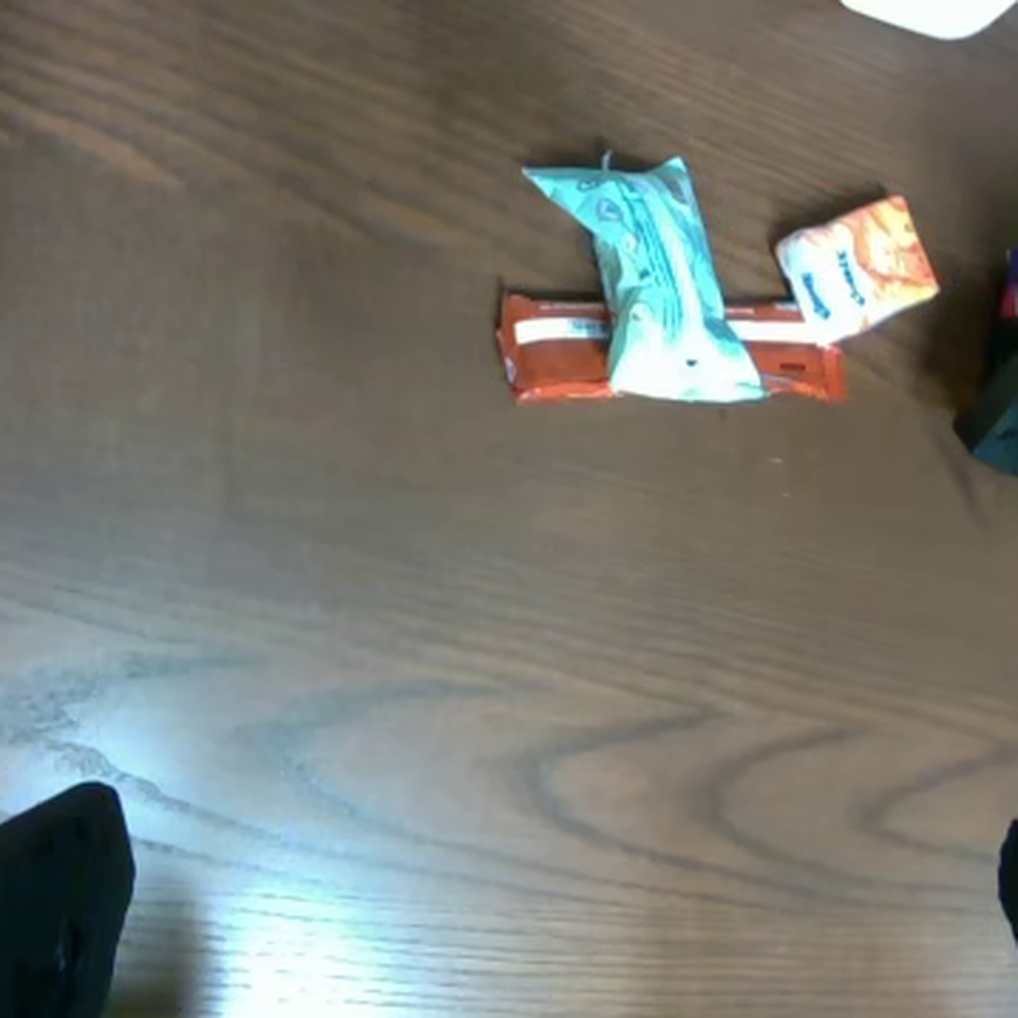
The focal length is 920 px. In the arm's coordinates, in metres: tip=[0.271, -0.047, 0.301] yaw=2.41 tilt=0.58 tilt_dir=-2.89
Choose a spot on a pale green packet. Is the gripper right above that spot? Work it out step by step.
Pale green packet: pixel (681, 358)
Where the gripper would land: (304, 602)
Gap right in the picture ≈ 0.142 m
Gap up in the picture ≈ 0.102 m
Picture right, in the arm's axes = (cos(yaw), sin(yaw)) = (cos(2.41), sin(2.41)) = (-0.744, 0.668)
Picture up, in the arm's axes = (-sin(yaw), cos(yaw)) = (-0.668, -0.744)
Move = gap right × picture right + gap up × picture up = 0.142 × (-0.744, 0.668) + 0.102 × (-0.668, -0.744) = (-0.174, 0.019) m
New position = tip + move = (0.271, -0.047) + (-0.174, 0.019) = (0.097, -0.028) m
Distance to move = √((-0.174)² + 0.019²) = 0.175 m
Lined up (within 0.02 m)? 0.175 ≥ 0.02, so no
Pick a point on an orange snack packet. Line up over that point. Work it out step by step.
Orange snack packet: pixel (557, 330)
Where the gripper would land: (304, 602)
Gap right in the picture ≈ 0.103 m
Gap up in the picture ≈ 0.119 m
Picture right, in the arm's axes = (cos(yaw), sin(yaw)) = (cos(2.41), sin(2.41)) = (-0.744, 0.668)
Picture up, in the arm's axes = (-sin(yaw), cos(yaw)) = (-0.668, -0.744)
Move = gap right × picture right + gap up × picture up = 0.103 × (-0.744, 0.668) + 0.119 × (-0.668, -0.744) = (-0.156, -0.020) m
New position = tip + move = (0.271, -0.047) + (-0.156, -0.020) = (0.115, -0.067) m
Distance to move = √((-0.156)² + (-0.020)²) = 0.157 m
Lined up before the move (within 0.02 m)? 0.157 ≥ 0.02, so no
